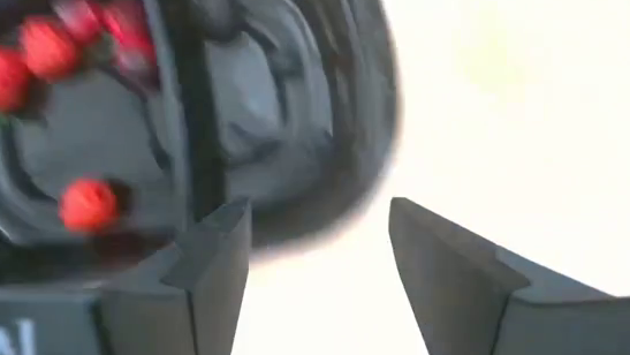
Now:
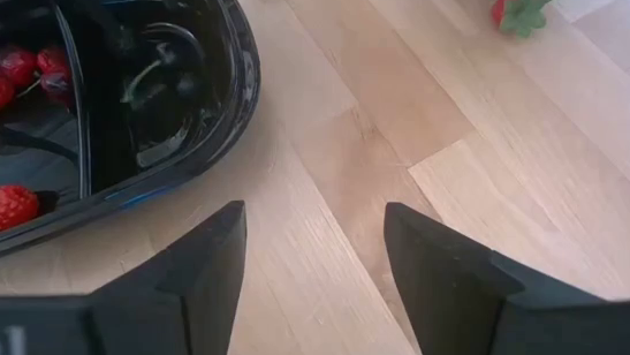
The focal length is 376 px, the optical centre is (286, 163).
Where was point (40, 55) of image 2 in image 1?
[108, 12]
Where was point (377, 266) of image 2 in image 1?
hidden
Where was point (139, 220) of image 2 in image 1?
hidden
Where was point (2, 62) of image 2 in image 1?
[61, 13]
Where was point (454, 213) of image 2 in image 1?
hidden
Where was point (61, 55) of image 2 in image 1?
[137, 16]
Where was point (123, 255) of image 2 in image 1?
hidden
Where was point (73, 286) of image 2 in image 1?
hidden
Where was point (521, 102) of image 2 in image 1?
out of view
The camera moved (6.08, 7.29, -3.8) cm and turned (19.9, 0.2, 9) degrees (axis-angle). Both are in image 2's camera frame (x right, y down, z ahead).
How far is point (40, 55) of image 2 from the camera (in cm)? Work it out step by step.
In image 1: (108, 12)
Lens distortion: small
With the camera's turn undone = (108, 12) rotated by (-19.9, -0.2, -9) degrees = (107, 177)
Parallax in y = 177 - 55 = 122 px
Pixels from centre = 177 - 163 = 14 px
Depth = (focal length × move down - pixels from centre × move ahead) / parallax = (376 × 7.29 - 14 × (-3.8)) / 122 = (2741.04 - (-53.2)) / 122 = 2794.24 / 122 = 22.9 cm
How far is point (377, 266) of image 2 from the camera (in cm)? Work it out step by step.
In image 1: hidden, so can't triangulate
Estimated depth ≈ 18.8 cm
